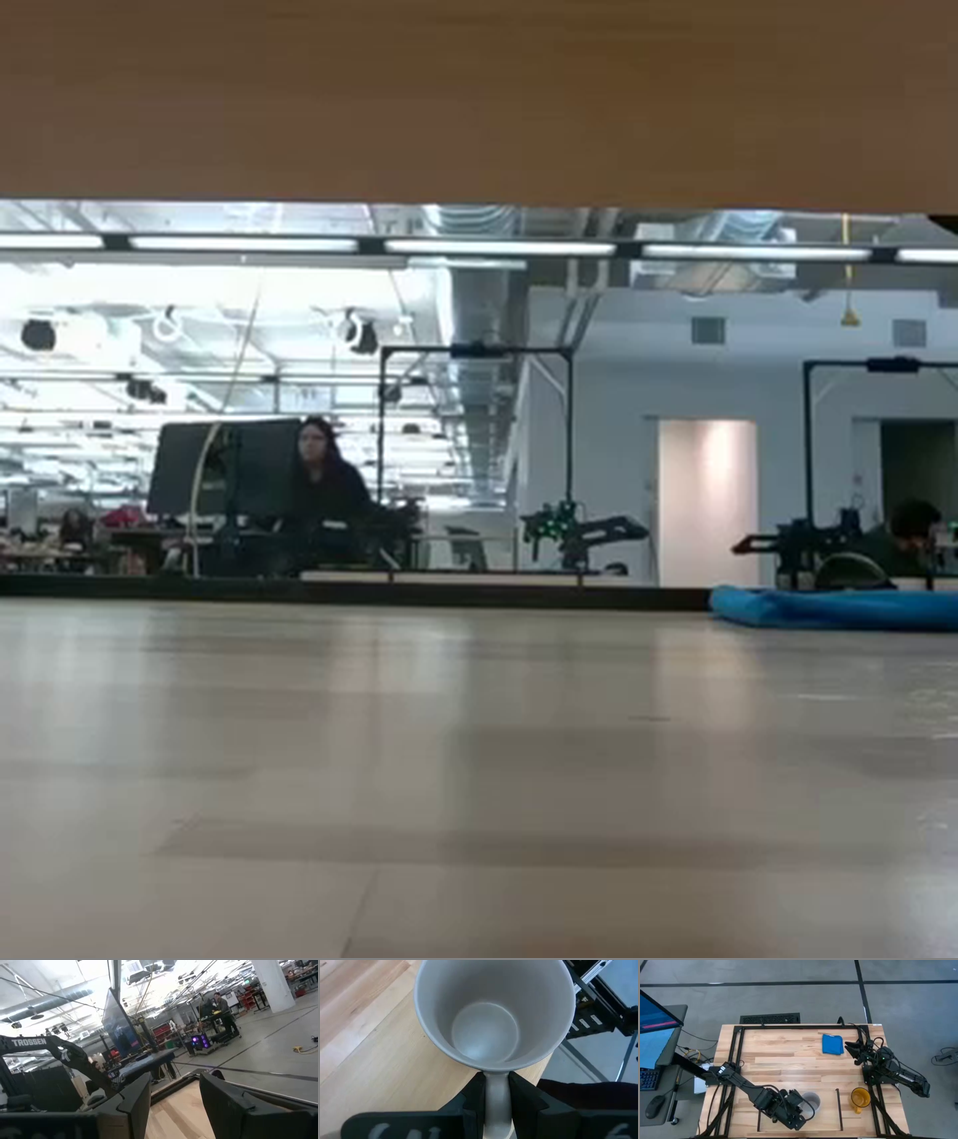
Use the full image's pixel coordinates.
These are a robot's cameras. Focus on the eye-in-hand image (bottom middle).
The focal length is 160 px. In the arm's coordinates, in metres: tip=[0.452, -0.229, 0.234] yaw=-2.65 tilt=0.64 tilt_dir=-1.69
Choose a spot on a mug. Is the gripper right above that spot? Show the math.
Mug: pixel (491, 1014)
Going straight down, the gripper lands at: (461, 1079)
Error right in the image ≈ 0.009 m
Error up in the image ≈ 0.055 m
Image right, in the arm's axes = (cos(yaw), sin(yaw)) = (cos(-2.65), sin(-2.65)) = (-0.882, -0.472)
Image up, in the arm's axes = (-sin(yaw), cos(yaw)) = (0.472, -0.882)
Move = error right × image right + error up × image up = 0.009 × (-0.882, -0.472) + 0.055 × (0.472, -0.882) = (0.018, -0.053) m
Goal = tip + move = (0.452, -0.229) + (0.018, -0.053) = (0.470, -0.282) m
Distance to move = √(0.018² + (-0.053)²) = 0.056 m
Lined up (within 0.02 m)? 0.056 ≥ 0.02, so no
